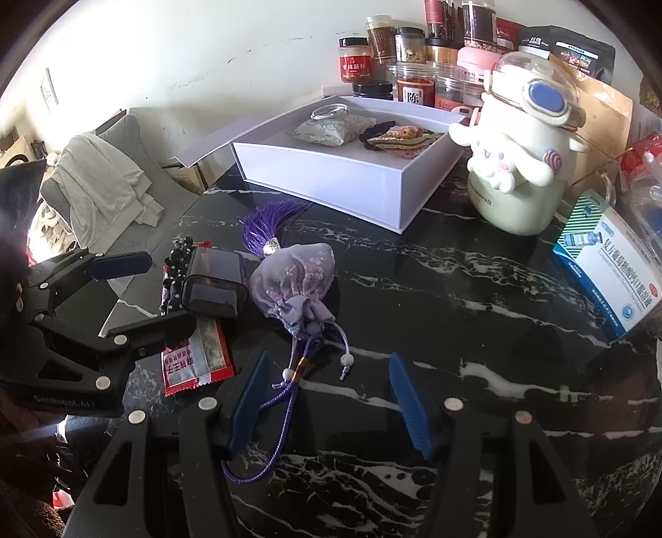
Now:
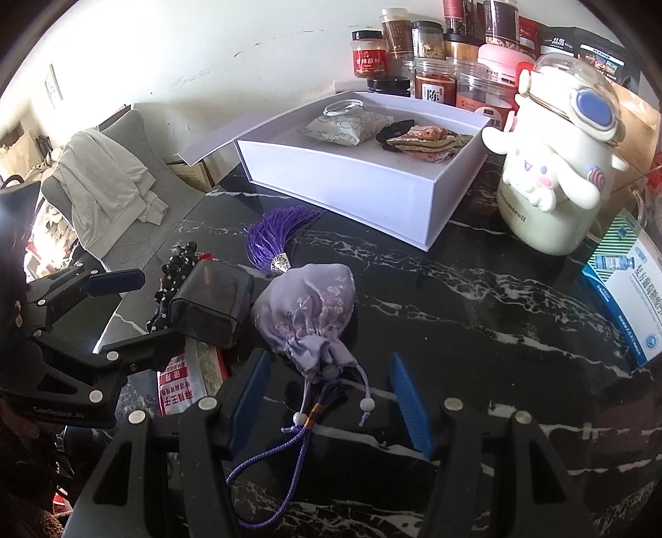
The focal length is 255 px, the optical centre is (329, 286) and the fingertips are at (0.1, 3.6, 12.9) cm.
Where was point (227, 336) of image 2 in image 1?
[230, 306]
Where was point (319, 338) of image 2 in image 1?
[302, 297]
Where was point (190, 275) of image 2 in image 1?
[193, 259]
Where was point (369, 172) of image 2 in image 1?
[348, 167]
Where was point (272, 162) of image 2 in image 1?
[264, 161]
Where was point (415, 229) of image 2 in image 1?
[389, 215]
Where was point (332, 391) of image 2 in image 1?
[315, 345]
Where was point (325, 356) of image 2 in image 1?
[307, 313]
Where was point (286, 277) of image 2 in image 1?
[276, 254]
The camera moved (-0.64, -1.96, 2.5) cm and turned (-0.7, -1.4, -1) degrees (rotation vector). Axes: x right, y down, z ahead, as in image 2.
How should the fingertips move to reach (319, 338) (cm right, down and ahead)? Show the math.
In image 1: (302, 297)
Lens distortion: small
Corrected for the turn = (302, 297) rotated by (0.7, 1.4, 1) degrees = (308, 293)
Shift in y = 293 - 338 = -45 px
Pixels from centre = 293 - 286 = 7 px
Depth = (focal length * move down - pixels from centre * move ahead) / shift = (255 * (-1.96) - 7 * 2.5) / (-45) = (-499.8 - 17.5) / (-45) = -517.3 / (-45) = 11.5 cm
Right of the camera = (x - centre x) * depth / focal length = (319 - 329) * 11.5 / 255 = -0.5 cm
Down from the camera = (y - centre y) * depth / focal length = (338 - 286) * 11.5 / 255 = 2.3 cm
Offset = (right, down, depth) - fingertips = (-0.5, 2.3, 11.5) - (0.1, 3.6, 12.9) = (-0.6, -1.3, -1.4) cm
Between the fingers? maybe
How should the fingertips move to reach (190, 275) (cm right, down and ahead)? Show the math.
In image 1: (193, 259)
Lens distortion: too large to triangulate
Depth ≈ 14.2 cm
Right of the camera ≈ -8.7 cm
Down from the camera ≈ -0.7 cm
Offset = (right, down, depth) - fingertips = (-8.7, -0.7, 14.2) - (0.1, 3.6, 12.9) = (-8.8, -4.3, 1.3) cm
Between the fingers? no
